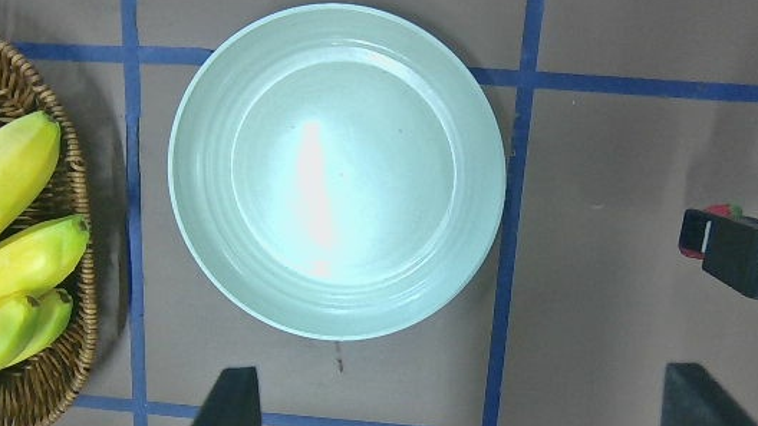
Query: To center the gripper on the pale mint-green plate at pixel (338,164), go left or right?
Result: Going by the photo, left.
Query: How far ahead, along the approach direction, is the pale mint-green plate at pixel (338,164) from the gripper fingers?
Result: 25.6 centimeters forward.
